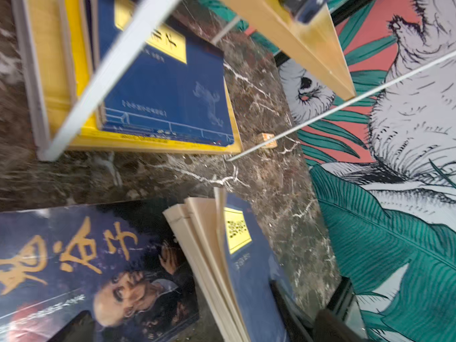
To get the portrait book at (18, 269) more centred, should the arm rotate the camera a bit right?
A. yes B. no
B.
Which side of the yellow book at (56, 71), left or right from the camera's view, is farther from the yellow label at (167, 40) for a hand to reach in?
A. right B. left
B.
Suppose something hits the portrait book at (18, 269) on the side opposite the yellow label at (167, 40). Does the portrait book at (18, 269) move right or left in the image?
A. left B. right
B.
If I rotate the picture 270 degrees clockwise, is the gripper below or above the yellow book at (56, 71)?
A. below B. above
B.
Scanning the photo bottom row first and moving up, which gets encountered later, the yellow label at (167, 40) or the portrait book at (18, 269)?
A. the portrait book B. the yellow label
B.
